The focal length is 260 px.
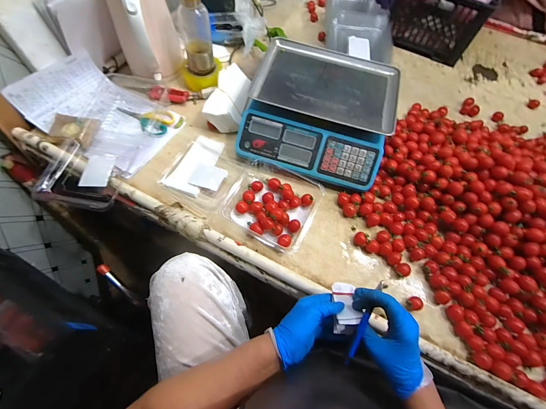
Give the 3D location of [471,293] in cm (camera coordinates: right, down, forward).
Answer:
(39.0, 17.5, 51.9)

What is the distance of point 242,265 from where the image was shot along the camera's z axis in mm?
555

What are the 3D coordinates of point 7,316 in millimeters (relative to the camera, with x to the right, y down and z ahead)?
(-517, 218, 514)

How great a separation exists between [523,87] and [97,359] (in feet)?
5.07

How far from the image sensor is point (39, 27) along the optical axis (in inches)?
22.82

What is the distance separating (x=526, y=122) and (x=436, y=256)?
1.991 feet

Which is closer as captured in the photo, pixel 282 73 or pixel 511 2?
pixel 282 73

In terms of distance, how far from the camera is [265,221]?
55.6cm

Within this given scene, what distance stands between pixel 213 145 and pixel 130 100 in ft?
0.92

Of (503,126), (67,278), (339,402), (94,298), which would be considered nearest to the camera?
(339,402)

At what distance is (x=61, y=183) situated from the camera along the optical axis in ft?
1.86

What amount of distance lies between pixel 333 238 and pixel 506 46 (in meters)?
1.09

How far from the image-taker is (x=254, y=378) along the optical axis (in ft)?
1.21

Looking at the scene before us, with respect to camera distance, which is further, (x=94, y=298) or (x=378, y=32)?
(x=94, y=298)

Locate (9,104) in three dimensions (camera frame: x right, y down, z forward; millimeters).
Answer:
(-599, -228, 600)

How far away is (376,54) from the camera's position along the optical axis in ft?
2.61

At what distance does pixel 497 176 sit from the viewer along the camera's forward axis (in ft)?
1.91

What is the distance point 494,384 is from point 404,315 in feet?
0.85

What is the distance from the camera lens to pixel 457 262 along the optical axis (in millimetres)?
549

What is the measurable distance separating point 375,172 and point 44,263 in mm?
1101

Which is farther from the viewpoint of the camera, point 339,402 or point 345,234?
point 345,234

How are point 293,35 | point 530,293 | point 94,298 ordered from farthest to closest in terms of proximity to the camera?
1. point 94,298
2. point 293,35
3. point 530,293

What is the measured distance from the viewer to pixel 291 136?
23.91 inches
